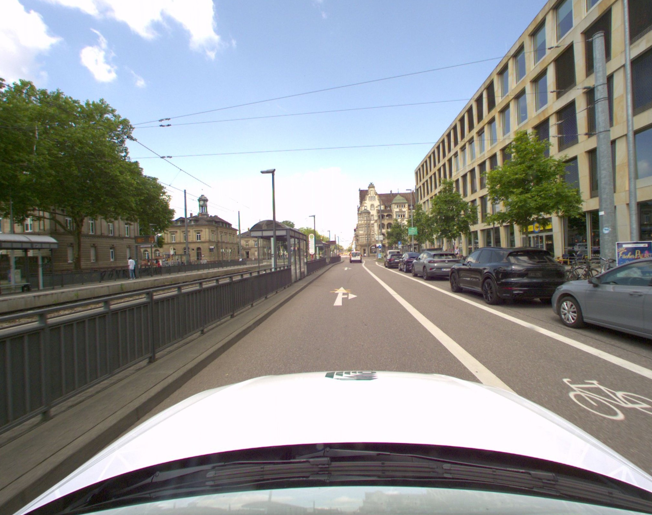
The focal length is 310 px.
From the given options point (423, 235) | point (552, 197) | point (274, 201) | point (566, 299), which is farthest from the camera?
point (423, 235)

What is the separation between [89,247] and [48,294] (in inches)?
1423

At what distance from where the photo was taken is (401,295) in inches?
428

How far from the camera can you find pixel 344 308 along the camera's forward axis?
8571 mm

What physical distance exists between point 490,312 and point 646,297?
325 centimetres

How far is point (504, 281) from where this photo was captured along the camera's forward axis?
8.15 meters

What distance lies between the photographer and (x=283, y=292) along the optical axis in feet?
38.7

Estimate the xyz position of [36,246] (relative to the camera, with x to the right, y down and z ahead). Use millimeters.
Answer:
(-14690, -571, 16980)

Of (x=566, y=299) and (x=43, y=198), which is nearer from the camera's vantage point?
(x=566, y=299)

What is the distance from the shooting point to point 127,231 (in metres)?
53.3

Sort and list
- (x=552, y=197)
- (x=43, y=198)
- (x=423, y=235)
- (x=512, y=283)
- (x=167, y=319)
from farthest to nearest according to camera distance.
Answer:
(x=423, y=235), (x=43, y=198), (x=552, y=197), (x=512, y=283), (x=167, y=319)

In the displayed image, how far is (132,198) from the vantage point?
31.1 meters

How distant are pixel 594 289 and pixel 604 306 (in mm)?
341

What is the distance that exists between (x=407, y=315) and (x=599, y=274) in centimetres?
380

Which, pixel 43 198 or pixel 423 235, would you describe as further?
pixel 423 235

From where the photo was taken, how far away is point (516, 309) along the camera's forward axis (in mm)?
7798

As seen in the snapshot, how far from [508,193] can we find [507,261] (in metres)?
7.85

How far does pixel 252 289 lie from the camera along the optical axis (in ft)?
28.3

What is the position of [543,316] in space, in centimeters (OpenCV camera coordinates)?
(502, 134, 683)

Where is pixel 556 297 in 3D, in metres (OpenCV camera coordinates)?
(4.85, 0.83, 6.22)

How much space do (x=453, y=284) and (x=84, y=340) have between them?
1120 centimetres

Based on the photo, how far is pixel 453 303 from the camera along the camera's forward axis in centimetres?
882
